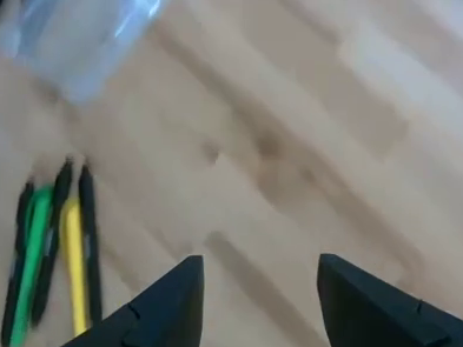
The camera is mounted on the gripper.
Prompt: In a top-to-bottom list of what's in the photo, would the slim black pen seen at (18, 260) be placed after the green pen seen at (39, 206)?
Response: Yes

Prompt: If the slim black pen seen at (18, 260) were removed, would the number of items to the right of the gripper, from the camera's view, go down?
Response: No

